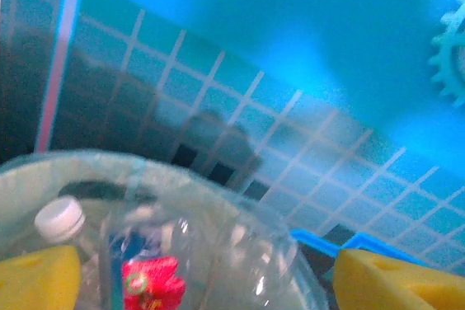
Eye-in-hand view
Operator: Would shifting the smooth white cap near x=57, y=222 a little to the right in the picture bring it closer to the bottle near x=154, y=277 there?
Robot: yes
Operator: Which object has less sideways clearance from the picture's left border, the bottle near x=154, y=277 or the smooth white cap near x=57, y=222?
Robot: the smooth white cap
